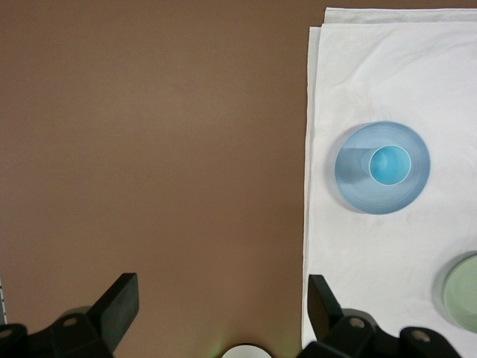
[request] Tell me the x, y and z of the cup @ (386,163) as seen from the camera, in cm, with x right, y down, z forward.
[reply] (30.1, -3.8, 59.3)
